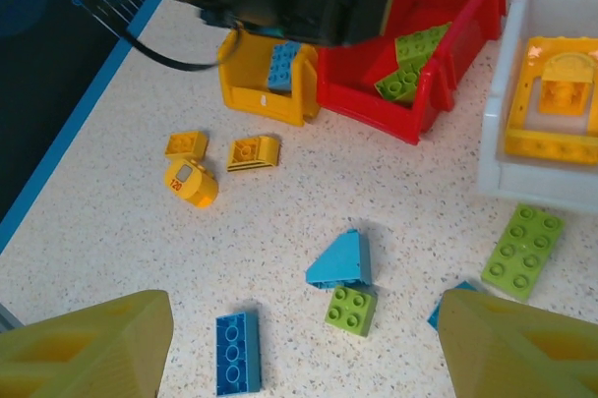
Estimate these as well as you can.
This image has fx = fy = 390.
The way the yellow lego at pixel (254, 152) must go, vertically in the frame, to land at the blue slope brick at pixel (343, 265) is down.
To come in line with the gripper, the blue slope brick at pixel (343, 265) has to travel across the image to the left.
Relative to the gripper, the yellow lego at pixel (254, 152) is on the left.
